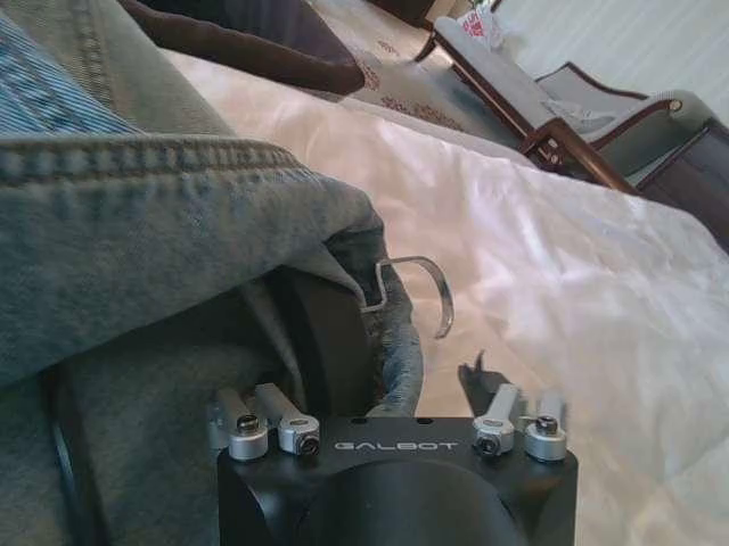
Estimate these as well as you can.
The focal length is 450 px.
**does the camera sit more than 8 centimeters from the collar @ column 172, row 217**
Yep

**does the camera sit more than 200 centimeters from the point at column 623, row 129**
Yep

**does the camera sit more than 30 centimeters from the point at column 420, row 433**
Nope

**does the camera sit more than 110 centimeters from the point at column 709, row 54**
Yep

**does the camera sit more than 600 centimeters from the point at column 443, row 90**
Nope

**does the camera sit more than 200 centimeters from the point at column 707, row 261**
Nope

